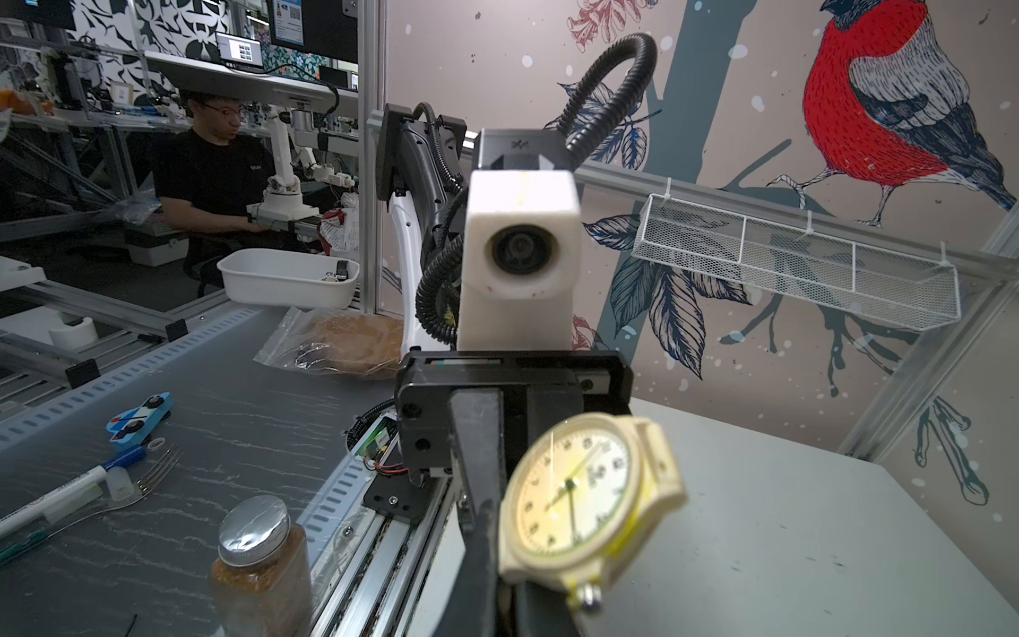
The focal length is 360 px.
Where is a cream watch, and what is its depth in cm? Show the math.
Location: (596, 485)
Edges: (519, 581), (651, 421)
Apparent size = sqrt((651 - 519)^2 + (581 - 421)^2) = 207 px
Actual size: about 3.8 cm
Depth = focal length * actual size / apparent size = 360 * 3.8 / 207 = 6.6 cm
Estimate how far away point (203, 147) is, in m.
1.572
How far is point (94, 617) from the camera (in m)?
0.289
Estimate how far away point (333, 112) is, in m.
0.781
